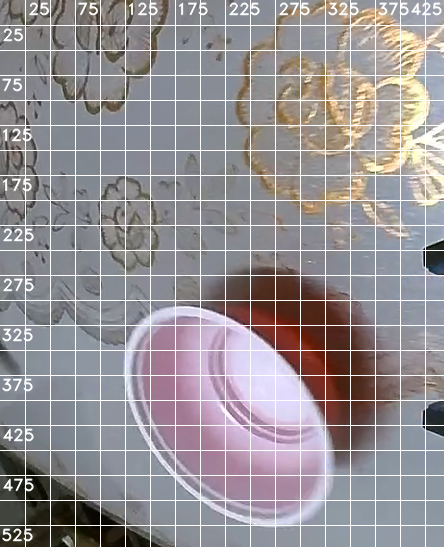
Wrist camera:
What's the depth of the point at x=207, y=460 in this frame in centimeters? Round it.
25
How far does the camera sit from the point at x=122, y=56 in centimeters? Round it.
26
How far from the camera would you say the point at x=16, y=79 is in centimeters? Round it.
33
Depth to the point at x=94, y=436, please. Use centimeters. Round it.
40
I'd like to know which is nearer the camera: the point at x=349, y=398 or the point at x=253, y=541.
point at x=349, y=398
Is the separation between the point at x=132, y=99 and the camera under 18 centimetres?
No.
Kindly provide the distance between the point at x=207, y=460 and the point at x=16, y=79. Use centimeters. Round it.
30
